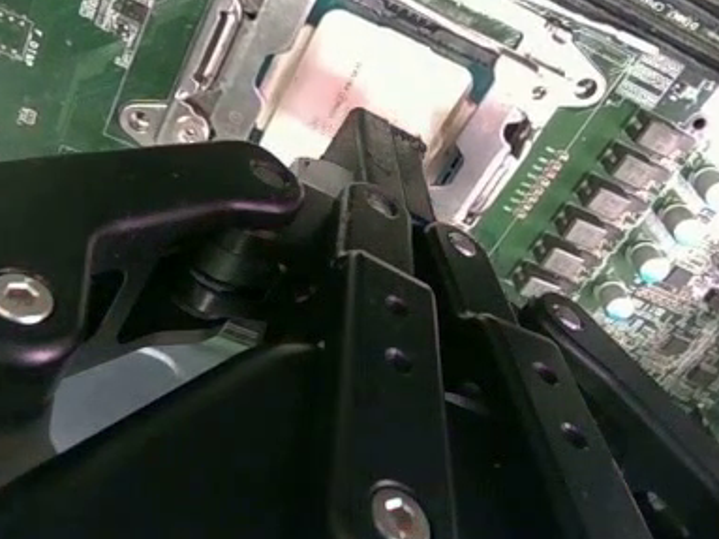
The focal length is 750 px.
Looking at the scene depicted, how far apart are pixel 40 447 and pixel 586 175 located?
159 millimetres

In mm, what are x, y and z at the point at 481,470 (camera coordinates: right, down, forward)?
(14, 23, 88)

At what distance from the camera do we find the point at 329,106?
6.75 inches

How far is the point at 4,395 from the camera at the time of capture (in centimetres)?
6.8

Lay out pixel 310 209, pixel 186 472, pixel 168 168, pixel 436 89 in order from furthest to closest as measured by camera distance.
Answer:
pixel 436 89 > pixel 310 209 > pixel 168 168 > pixel 186 472

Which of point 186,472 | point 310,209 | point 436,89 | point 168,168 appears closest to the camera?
point 186,472

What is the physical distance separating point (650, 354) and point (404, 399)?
177mm

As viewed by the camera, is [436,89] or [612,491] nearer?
[612,491]

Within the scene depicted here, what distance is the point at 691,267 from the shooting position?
0.710ft

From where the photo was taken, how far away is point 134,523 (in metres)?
0.06

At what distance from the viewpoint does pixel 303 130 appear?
176 mm

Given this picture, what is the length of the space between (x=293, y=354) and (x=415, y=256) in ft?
0.14

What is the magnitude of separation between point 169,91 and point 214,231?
0.278ft

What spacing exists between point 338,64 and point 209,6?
3.2cm

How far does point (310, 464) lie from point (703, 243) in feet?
0.56

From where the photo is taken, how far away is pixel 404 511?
6.8 centimetres

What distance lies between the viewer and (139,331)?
0.10 meters

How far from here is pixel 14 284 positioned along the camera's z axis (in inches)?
2.81

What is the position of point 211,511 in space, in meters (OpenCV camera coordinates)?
(-0.013, 0.021, 0.067)

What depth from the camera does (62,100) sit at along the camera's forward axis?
177mm

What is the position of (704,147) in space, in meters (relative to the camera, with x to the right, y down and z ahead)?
(0.089, -0.032, 0.193)

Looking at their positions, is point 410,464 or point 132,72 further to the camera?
point 132,72

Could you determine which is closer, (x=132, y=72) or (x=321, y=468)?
(x=321, y=468)
